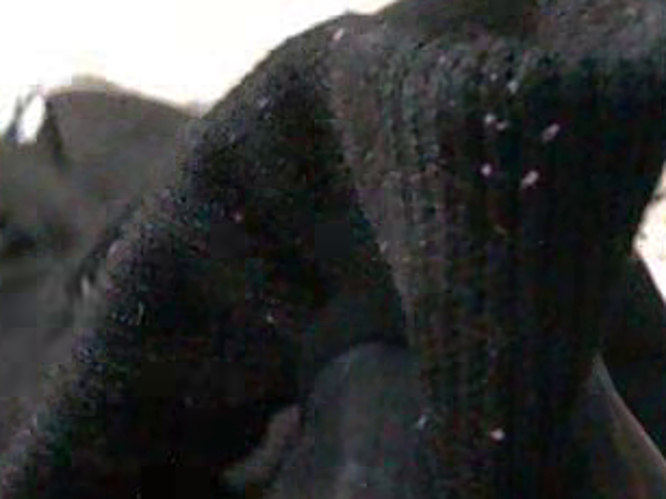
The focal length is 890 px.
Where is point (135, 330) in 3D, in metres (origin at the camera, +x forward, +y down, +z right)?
(0.083, 0.008, -0.019)

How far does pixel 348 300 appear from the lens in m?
0.079

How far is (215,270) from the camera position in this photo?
0.080m

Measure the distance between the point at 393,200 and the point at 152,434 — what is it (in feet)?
0.160

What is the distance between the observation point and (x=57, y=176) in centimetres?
30.5

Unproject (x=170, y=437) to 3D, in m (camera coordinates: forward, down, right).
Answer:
(0.093, 0.020, -0.017)

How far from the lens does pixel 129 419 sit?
89 millimetres

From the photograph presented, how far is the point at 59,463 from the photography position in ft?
0.290

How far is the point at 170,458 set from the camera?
95 mm

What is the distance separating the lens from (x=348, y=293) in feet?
0.260

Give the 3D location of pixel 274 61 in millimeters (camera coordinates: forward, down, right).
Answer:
(72, -15, -5)

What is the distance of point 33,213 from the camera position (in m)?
0.278

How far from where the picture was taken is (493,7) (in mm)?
72

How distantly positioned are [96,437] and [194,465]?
0.52 inches
